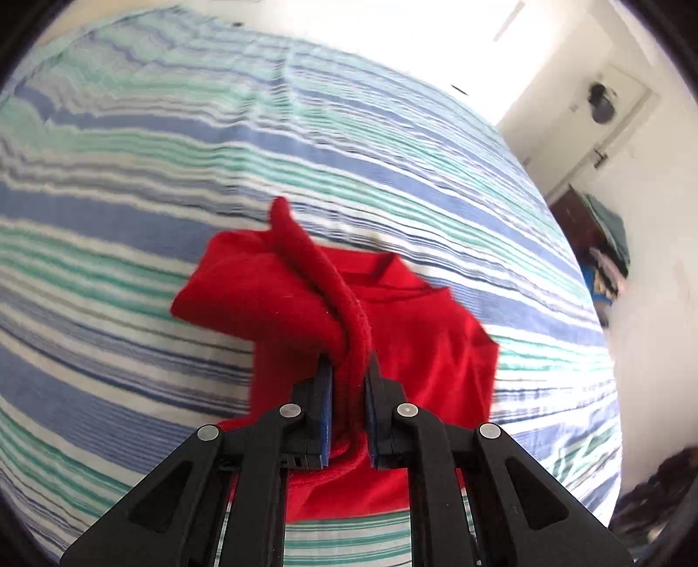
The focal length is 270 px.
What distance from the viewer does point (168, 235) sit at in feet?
0.818

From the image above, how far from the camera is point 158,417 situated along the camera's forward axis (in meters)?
0.165

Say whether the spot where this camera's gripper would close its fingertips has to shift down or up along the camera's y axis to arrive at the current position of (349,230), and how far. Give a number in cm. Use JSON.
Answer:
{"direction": "up", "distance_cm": 10.6}

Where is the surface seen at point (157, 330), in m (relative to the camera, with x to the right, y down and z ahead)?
(-0.177, 0.042, 0.199)

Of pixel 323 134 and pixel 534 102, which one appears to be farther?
pixel 534 102

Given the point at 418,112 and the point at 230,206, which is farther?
the point at 418,112

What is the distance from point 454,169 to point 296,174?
1.365ft

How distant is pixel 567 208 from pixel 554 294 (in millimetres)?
1447

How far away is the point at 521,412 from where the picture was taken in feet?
1.021

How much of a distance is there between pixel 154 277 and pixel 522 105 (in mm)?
2577

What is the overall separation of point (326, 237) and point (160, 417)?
268 millimetres

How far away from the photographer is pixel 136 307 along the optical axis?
20.0 cm

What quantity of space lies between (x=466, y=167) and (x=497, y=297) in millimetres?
404

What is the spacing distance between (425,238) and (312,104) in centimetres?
41.3

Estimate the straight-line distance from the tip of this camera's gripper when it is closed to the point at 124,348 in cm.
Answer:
21.5

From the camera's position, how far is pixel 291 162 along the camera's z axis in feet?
1.240

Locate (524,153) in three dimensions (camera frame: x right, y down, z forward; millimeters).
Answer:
(1706, -1277, 1928)

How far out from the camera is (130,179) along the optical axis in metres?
0.255

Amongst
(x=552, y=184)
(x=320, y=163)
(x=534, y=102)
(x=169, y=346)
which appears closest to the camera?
(x=169, y=346)

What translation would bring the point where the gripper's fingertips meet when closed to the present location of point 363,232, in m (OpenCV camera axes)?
(0.021, -0.106, 0.221)

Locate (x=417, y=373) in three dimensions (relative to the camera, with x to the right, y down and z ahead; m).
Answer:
(0.065, 0.082, 0.232)

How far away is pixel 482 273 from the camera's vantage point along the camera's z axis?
16.33 inches

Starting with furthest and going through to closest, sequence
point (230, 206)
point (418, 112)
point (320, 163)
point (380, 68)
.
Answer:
1. point (380, 68)
2. point (418, 112)
3. point (320, 163)
4. point (230, 206)

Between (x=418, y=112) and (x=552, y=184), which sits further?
(x=552, y=184)

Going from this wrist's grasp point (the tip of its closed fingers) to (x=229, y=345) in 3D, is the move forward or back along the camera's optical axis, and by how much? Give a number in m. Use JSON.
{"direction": "forward", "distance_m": 0.090}

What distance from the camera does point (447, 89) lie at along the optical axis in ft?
4.931

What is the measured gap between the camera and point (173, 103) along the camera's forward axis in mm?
350
